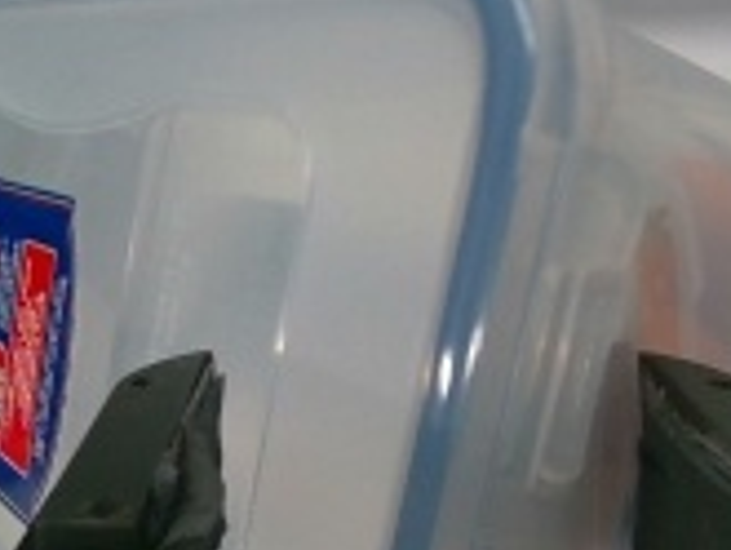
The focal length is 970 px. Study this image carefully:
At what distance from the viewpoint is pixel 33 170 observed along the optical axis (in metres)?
0.188

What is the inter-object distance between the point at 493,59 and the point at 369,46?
1.7 centimetres

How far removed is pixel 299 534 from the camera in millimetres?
99

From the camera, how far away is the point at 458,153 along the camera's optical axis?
0.087m

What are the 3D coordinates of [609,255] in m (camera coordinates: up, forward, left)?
(0.002, 0.092, -0.023)

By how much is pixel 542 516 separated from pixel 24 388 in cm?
12.6

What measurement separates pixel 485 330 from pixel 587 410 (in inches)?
0.71

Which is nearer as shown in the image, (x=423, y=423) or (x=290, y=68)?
(x=423, y=423)

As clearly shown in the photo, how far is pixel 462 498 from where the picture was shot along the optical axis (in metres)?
0.083

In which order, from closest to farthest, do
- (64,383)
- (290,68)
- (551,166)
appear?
(551,166)
(290,68)
(64,383)

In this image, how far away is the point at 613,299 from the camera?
3.71 inches

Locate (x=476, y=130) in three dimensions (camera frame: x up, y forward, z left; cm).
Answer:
(1.2, 8.4, -0.9)

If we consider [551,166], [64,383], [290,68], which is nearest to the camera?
[551,166]

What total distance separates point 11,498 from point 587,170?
0.476ft

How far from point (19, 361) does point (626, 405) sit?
0.427 ft

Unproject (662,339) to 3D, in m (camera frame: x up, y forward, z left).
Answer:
(-0.007, 0.107, -0.033)

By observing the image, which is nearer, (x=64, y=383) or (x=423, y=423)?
(x=423, y=423)

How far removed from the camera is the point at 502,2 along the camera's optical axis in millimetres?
85

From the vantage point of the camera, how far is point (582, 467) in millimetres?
94

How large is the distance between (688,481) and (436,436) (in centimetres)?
2.4

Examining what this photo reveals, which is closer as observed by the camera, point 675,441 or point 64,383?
point 675,441

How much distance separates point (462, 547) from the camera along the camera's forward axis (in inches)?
3.27

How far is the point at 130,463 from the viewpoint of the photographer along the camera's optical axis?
0.252 ft
